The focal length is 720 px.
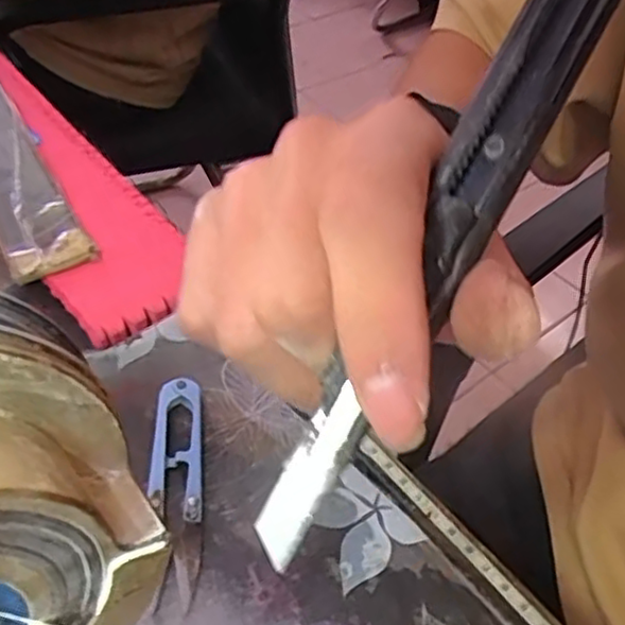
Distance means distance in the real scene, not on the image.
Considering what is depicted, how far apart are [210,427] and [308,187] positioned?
203mm

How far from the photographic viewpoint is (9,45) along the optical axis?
680 millimetres

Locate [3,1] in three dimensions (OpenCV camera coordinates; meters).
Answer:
(-0.283, -0.285, 0.661)

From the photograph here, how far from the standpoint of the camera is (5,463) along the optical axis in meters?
0.122

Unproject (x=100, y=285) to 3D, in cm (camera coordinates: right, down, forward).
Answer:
(-10.9, -1.4, 37.7)

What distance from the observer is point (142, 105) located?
33.29 inches

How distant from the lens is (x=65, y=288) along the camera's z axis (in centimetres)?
37.7

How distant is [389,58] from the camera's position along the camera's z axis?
1.891 metres

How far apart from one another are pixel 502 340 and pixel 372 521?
20.2 centimetres

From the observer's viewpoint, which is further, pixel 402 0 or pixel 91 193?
pixel 402 0

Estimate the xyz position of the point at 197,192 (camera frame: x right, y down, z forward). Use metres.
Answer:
(-0.234, -0.246, 1.477)

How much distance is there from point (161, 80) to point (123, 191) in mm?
463

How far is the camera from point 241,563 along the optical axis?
0.982ft

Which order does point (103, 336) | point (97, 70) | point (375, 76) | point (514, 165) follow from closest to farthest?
point (514, 165) < point (103, 336) < point (97, 70) < point (375, 76)

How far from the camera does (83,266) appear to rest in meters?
0.386

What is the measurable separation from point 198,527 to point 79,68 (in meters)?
0.595

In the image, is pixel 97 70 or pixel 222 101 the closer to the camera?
pixel 97 70

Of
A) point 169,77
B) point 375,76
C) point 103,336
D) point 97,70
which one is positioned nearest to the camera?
point 103,336

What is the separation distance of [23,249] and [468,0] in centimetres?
27.3

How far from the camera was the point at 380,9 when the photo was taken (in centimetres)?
187.2

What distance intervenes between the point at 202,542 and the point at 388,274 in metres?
0.206

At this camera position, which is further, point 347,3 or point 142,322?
point 347,3

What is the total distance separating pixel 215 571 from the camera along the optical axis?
0.296m
